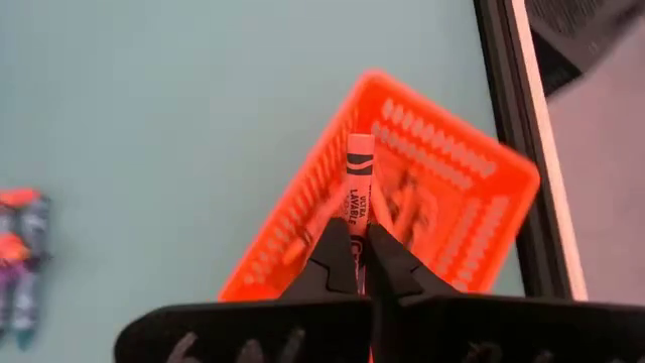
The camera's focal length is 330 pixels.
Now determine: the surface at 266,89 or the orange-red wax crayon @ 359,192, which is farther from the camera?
The surface at 266,89 is more distant.
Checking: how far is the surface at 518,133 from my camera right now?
That's 9.4 inches.
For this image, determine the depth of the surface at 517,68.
I'd say 9.8 inches.
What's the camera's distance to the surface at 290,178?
9.0 inches.
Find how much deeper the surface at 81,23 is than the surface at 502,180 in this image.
Close to 1.6 inches.
